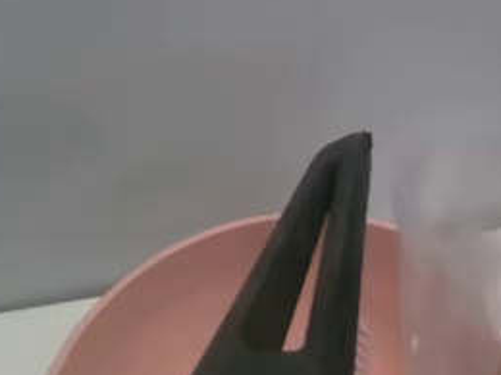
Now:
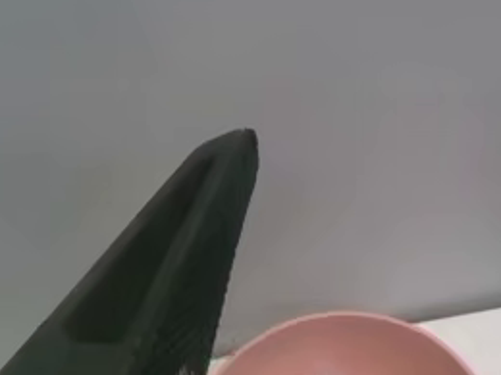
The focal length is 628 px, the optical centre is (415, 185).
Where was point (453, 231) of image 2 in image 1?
[473, 115]
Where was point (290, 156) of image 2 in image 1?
out of view
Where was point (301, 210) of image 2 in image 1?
[254, 61]
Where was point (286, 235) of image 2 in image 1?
[231, 103]
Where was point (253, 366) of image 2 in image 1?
[176, 291]
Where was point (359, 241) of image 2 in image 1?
[341, 120]
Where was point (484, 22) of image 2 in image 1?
out of view
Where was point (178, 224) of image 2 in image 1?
on the gripper
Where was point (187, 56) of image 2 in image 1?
out of view
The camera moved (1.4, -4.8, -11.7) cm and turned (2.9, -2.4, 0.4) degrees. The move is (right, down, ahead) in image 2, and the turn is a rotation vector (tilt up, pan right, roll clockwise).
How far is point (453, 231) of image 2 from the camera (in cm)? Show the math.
Same point in image 1: (473, 115)
Lens distortion: small
Without the rotation = (473, 115) rotated by (-2.9, 2.4, -0.4) degrees = (499, 146)
Shift in y = 146 - 231 = -85 px
Pixels from centre = 146 - 185 = -39 px
Depth = (focal length * move down - pixels from centre * move ahead) / shift = (628 * (-4.8) - (-39) * (-11.7)) / (-85) = (-3014.4 - 456.3) / (-85) = -3470.7 / (-85) = 40.8 cm
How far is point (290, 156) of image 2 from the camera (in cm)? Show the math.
Same point in image 1: out of view, so can't triangulate
Depth by eye ~ 32.7 cm
